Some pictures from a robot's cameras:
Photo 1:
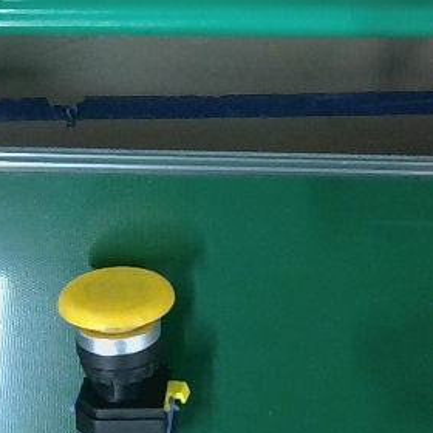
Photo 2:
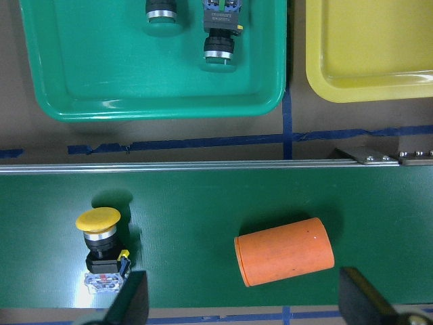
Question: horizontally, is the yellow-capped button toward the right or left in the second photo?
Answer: Left

